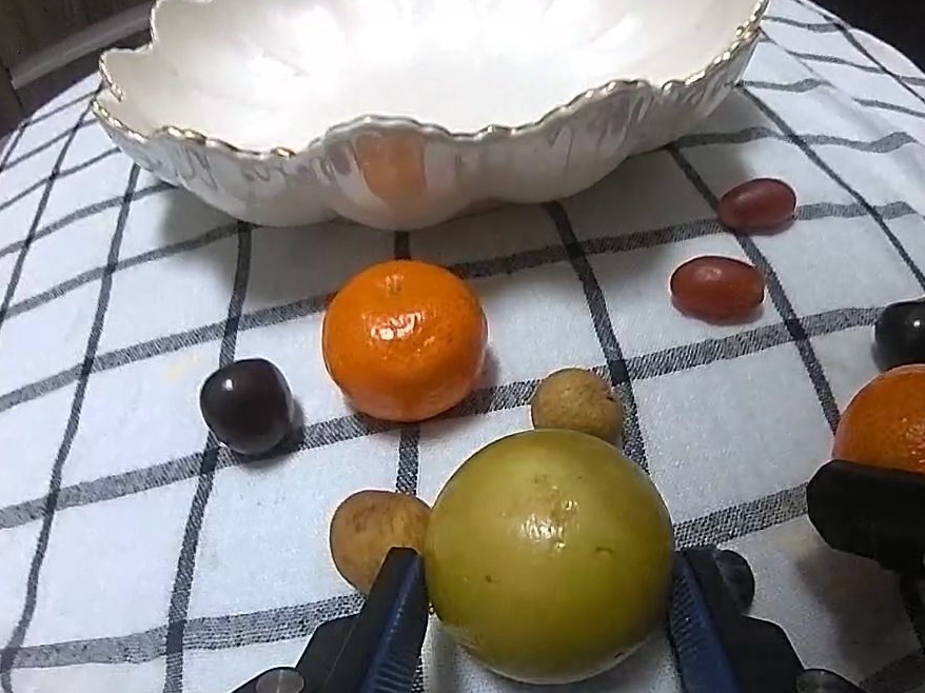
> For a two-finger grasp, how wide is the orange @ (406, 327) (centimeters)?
4.2 cm
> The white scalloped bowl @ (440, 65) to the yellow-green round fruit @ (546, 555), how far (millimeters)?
272 mm
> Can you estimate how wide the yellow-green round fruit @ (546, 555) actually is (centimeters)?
4.4 cm
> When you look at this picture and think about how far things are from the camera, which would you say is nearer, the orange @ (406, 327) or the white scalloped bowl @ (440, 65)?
the orange
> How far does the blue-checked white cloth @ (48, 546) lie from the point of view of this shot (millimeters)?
150 mm
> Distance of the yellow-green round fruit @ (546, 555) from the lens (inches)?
4.0 in
